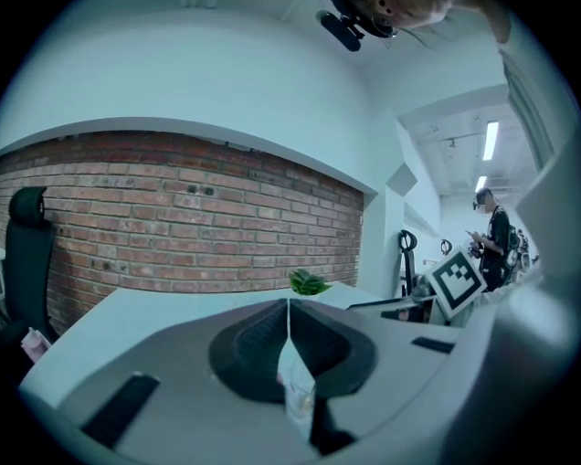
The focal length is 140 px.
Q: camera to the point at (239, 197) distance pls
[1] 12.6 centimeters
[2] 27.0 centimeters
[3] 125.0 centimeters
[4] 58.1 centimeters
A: [4] 58.1 centimeters
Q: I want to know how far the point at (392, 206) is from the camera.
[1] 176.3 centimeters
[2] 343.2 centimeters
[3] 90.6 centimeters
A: [3] 90.6 centimeters
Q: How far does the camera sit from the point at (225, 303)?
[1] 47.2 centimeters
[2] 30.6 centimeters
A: [1] 47.2 centimeters
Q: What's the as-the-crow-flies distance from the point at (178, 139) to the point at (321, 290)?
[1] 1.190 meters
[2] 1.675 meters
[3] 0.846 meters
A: [3] 0.846 meters
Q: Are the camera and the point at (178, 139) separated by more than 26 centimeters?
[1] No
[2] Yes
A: [2] Yes
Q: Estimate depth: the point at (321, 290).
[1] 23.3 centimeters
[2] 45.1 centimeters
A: [2] 45.1 centimeters
